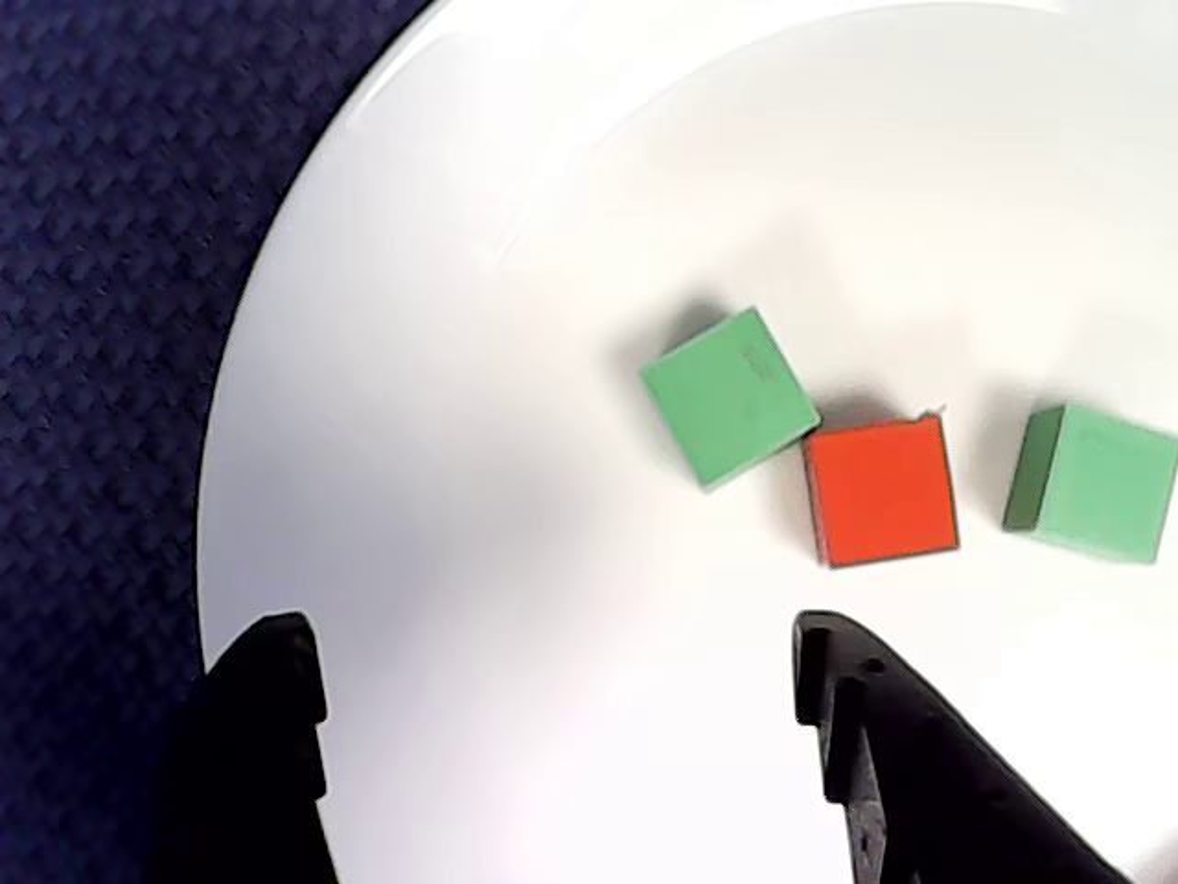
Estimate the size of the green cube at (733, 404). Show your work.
Real span ≈ 2.2 cm
Edge pixels: (696, 337), (763, 456)
Span in the image = √((763 - 696)² + (456 - 337)²) = 137 px
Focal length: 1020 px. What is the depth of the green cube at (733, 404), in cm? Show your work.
Depth = focal length × real span / span in the image = 1020 × 2.2 / 137 = 16.4 cm
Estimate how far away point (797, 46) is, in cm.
18.0
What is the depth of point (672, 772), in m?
0.170
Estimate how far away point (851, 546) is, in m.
0.156
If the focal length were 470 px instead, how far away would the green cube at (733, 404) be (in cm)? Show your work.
Depth = focal length × real span / span in the image = 470 × 2.2 / 137 = 7.5 cm
